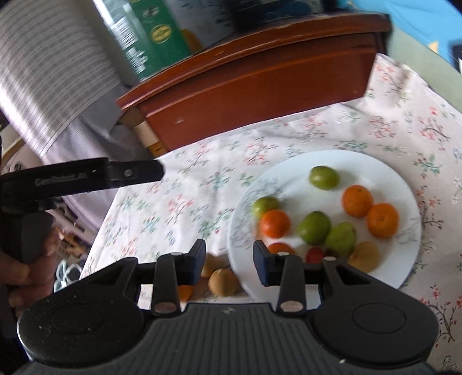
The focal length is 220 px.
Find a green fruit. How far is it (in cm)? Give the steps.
Pixel: (265, 203)
Edge pixels: (252, 211), (277, 199)
Apparent size = sqrt((277 - 252)^2 + (211 - 199)^2) = 28 px
Real size: about 3.0 cm
Depth = focal length * real size / apparent size = 220 * 3.0 / 28 = 23.6 cm
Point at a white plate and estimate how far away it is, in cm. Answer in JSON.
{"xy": [404, 185], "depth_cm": 17.3}
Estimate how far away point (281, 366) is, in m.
0.04
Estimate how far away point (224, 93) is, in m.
0.33
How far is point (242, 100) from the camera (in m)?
0.34
